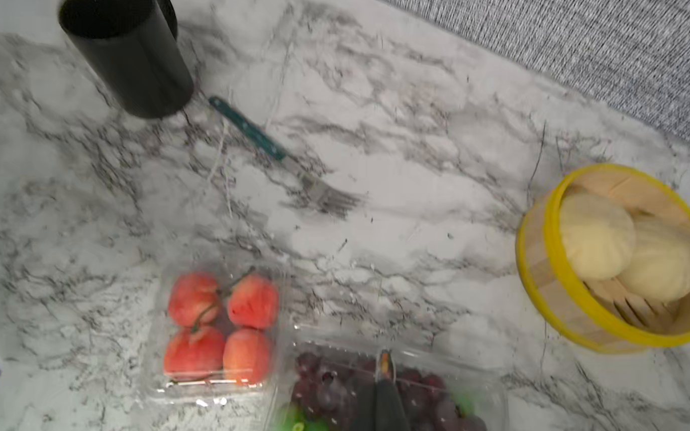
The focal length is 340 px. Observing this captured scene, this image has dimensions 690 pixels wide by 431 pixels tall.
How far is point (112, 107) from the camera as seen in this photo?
412 millimetres

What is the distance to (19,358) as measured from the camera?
0.305 m

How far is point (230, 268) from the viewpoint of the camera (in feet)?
1.113

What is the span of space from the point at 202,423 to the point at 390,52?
45.2 cm

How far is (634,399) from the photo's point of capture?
0.295 metres

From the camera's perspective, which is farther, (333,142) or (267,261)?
(333,142)

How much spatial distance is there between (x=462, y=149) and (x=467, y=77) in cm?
11.7

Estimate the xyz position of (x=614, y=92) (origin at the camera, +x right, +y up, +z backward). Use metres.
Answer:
(0.375, 0.160, -0.430)

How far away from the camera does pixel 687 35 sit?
347 mm

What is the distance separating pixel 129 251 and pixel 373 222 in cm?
23.8

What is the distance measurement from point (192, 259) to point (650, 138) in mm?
583

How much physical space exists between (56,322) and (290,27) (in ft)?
1.345

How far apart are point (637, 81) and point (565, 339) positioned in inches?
13.30

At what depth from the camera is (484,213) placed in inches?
14.66

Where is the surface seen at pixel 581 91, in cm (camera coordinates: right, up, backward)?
(34.2, 16.7, -45.3)

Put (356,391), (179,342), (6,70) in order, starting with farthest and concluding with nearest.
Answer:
1. (6,70)
2. (179,342)
3. (356,391)

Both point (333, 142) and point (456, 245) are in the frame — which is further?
point (333, 142)

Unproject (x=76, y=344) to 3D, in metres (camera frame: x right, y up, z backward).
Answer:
(-0.224, -0.101, -0.309)

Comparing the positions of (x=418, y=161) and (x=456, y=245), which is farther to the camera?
(x=418, y=161)

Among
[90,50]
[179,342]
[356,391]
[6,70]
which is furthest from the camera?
[6,70]

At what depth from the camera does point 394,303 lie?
12.94 inches

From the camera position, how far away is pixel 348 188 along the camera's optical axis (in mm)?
380

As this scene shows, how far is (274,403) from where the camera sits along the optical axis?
269 millimetres
